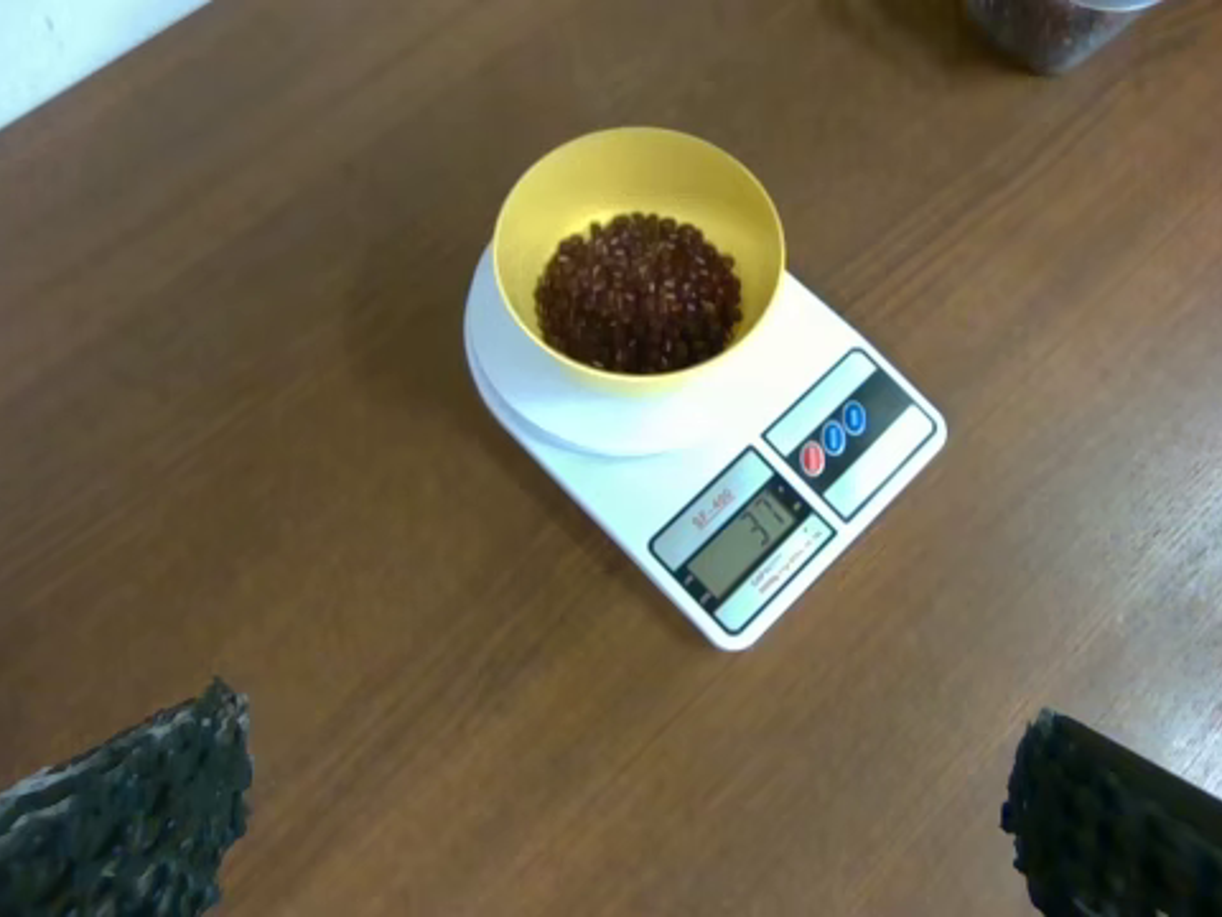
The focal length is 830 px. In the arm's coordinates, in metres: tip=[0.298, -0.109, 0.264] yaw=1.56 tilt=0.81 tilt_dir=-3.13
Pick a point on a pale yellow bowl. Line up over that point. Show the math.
Pale yellow bowl: at (627, 169)
Spot straight below the gripper: (648, 763)
Gap right in the image ~ -0.011 m
Gap up in the image ~ 0.252 m
Image right, in the arm's axes = (cos(yaw), sin(yaw)) = (cos(1.56), sin(1.56)) = (0.011, 1.000)
Image up, in the arm's axes = (-sin(yaw), cos(yaw)) = (-1.000, 0.011)
Move = gap right * image right + gap up * image up = -0.011 * (0.011, 1.000) + 0.252 * (-1.000, 0.011) = (-0.252, -0.008) m
New position = tip + move = (0.298, -0.109) + (-0.252, -0.008) = (0.046, -0.117) m
Distance to move = sqrt((-0.252)**2 + (-0.008)**2) = 0.252 m
Lined up to begin with (within 0.02 m)? 0.252 >= 0.02, so no
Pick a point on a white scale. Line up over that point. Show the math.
White scale: at (734, 472)
Spot straight below the gripper: (648, 763)
Gap right in the image ~ 0.039 m
Gap up in the image ~ 0.124 m
Image right, in the arm's axes = (cos(yaw), sin(yaw)) = (cos(1.56), sin(1.56)) = (0.011, 1.000)
Image up, in the arm's axes = (-sin(yaw), cos(yaw)) = (-1.000, 0.011)
Move = gap right * image right + gap up * image up = 0.039 * (0.011, 1.000) + 0.124 * (-1.000, 0.011) = (-0.124, 0.040) m
New position = tip + move = (0.298, -0.109) + (-0.124, 0.040) = (0.174, -0.069) m
Distance to move = sqrt((-0.124)**2 + 0.040**2) = 0.130 m
Lined up to begin with (within 0.02 m)? 0.130 >= 0.02, so no
